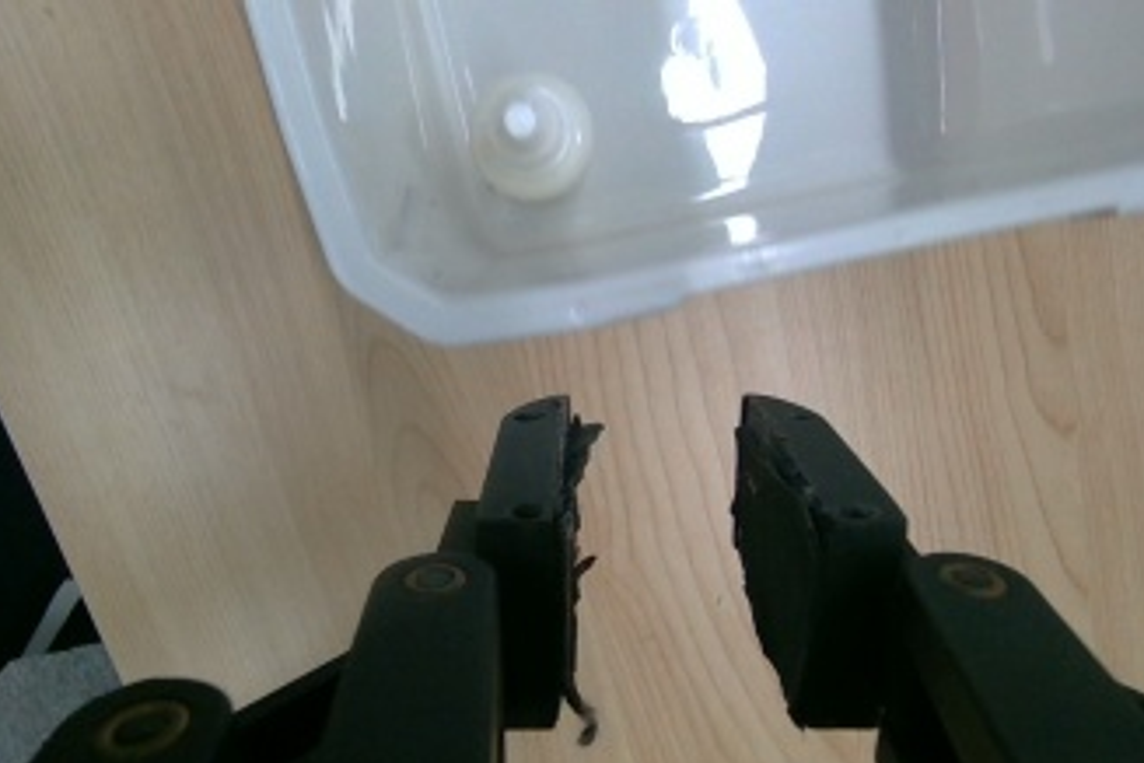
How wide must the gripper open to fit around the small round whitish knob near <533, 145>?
around 3.5 cm
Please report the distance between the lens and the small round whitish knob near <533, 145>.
around 23.2 cm
